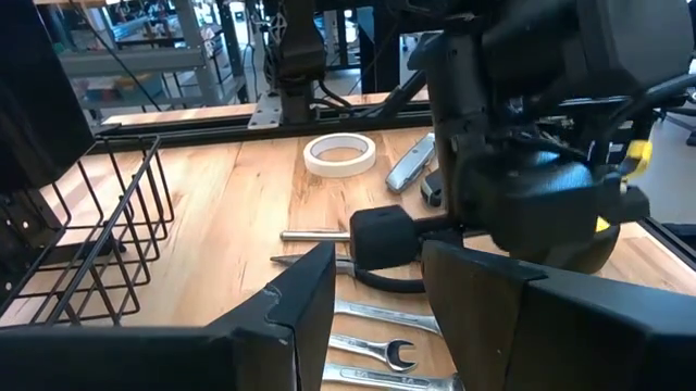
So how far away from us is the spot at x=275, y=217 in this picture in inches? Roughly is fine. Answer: About 15 in.
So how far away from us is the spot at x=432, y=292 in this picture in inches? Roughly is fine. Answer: About 4 in.
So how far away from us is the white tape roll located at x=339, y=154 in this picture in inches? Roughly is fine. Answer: About 20 in.
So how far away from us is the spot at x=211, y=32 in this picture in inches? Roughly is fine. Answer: About 74 in.
